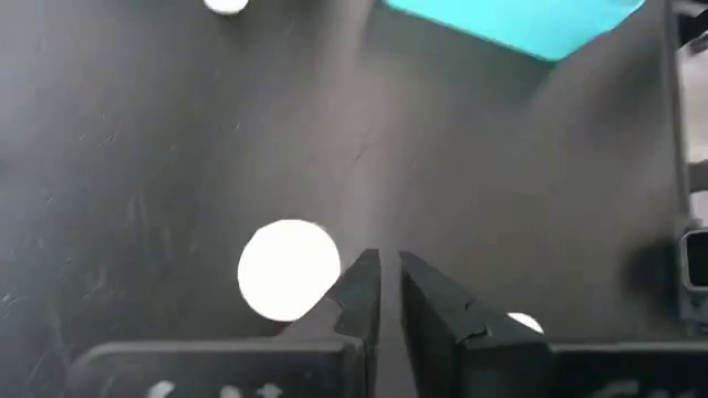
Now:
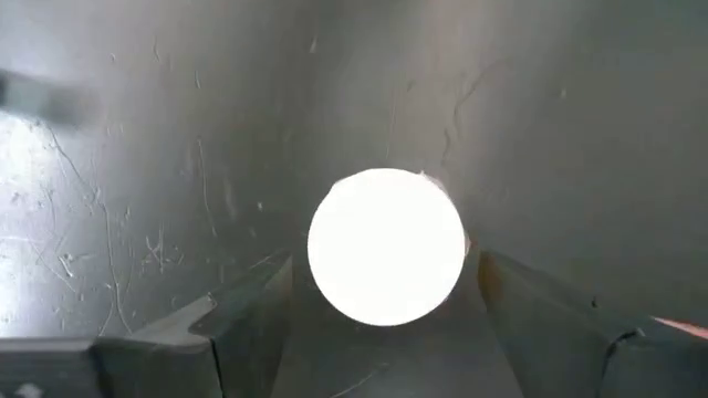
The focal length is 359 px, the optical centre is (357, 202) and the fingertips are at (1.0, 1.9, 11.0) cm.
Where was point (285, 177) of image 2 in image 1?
[214, 224]
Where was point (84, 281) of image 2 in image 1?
[22, 321]
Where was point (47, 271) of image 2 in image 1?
out of view
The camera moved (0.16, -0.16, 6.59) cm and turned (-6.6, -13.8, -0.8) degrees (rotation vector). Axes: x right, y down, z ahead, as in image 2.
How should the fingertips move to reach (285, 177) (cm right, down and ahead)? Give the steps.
In image 1: (214, 224)
Lens distortion: small
Corrected for the turn = (214, 224) rotated by (6.6, 13.8, 0.8) degrees = (307, 181)
Shift in x = 307 − 285 = 22 px
Pixels from centre = 307 − 357 = -50 px
Depth = (focal length × move right − pixels from centre × move ahead) ÷ shift = (359 × 0.16 − (-50) × 6.59) ÷ 22 = (57.44 − (-329.5)) ÷ 22 = 386.94 ÷ 22 = 17.6 cm
Right of the camera = (x − centre x) × depth ÷ focal length = (285 − 357) × 17.6 ÷ 359 = -3.5 cm
Down from the camera = (y − centre y) × depth ÷ focal length = (177 − 202) × 17.6 ÷ 359 = -1.2 cm
From the fingertips = (right, down, depth) − fingertips = (-3.5, -1.2, 17.6) − (1.0, 1.9, 11.0) = (-4.5, -3.1, 6.6) cm
Would the fingertips close on that exact spot? no
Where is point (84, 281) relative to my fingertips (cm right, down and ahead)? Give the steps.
In image 1: (22, 321)
Lens distortion: small
Corrected for the turn = (22, 321) rotated by (6.6, 13.8, 0.8) degrees = (161, 258)
Shift in x = 161 − 84 = 77 px
Pixels from centre = 161 − 357 = -196 px
Depth = (focal length × move right − pixels from centre × move ahead) ÷ shift = (359 × 0.16 − (-196) × 6.59) ÷ 77 = (57.44 − (-1291.64)) ÷ 77 = 1349.08 ÷ 77 = 17.5 cm
Right of the camera ≈ -13.5 cm
Down from the camera ≈ 3.9 cm
From the fingertips = (right, down, depth) − fingertips = (-13.5, 3.9, 17.5) − (1.0, 1.9, 11.0) = (-14.5, 2.0, 6.5) cm
Would the fingertips close on that exact spot? no
